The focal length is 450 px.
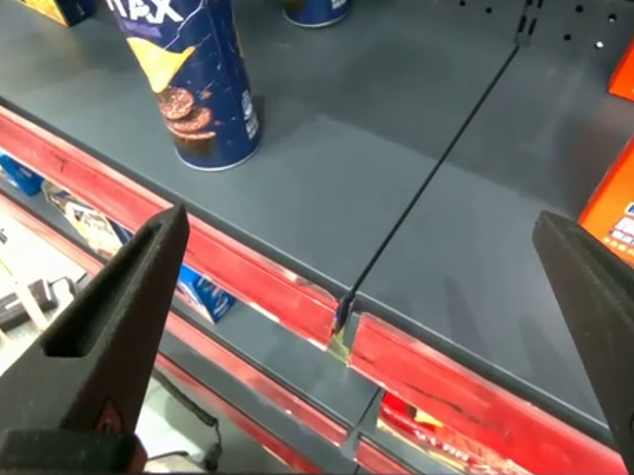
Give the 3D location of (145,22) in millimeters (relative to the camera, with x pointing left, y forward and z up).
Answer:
(87, 238, 110)

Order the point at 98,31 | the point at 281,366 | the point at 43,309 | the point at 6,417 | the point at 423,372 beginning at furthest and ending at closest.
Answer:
1. the point at 43,309
2. the point at 281,366
3. the point at 98,31
4. the point at 423,372
5. the point at 6,417

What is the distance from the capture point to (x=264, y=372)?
687mm

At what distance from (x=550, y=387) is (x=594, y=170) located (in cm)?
16.2

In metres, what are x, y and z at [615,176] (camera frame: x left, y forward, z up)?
(-0.158, 0.235, 0.032)

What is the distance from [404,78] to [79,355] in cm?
35.2

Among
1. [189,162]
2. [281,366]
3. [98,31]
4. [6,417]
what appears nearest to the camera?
[6,417]

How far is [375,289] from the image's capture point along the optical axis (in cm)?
27.1

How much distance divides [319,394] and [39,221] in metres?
0.62

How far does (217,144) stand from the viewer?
314mm

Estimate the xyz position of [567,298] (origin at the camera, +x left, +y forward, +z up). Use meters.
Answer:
(-0.058, 0.104, -0.014)

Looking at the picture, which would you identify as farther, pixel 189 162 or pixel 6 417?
pixel 189 162

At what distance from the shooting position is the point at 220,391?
105.1 cm

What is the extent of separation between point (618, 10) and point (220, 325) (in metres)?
0.62

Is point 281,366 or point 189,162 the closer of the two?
point 189,162

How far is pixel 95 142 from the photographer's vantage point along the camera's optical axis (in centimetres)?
36.9

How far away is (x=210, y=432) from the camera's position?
3.577 feet

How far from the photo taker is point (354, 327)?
0.27 meters

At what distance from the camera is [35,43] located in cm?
46.2

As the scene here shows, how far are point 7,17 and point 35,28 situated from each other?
47 mm

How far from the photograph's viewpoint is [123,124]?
14.89 inches

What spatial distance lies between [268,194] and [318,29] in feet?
0.65

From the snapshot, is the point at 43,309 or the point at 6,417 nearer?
the point at 6,417
